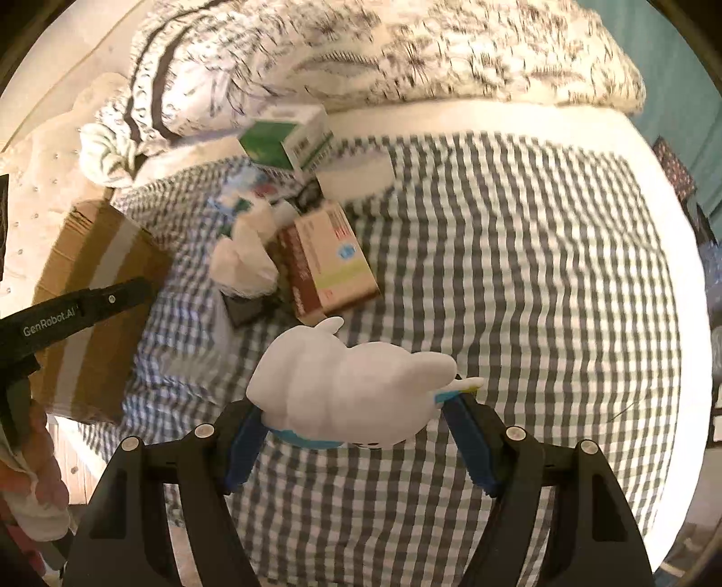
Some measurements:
<question>Could you estimate how far the point at (x=432, y=146) is from the camera?</question>
<answer>303 millimetres</answer>
<question>camera to the point at (x=557, y=398) distance pls</question>
<answer>185 millimetres</answer>
<question>Could you estimate how far the white plush toy at (x=347, y=388) is from the camera?</question>
<answer>87 millimetres</answer>
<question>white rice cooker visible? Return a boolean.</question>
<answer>false</answer>
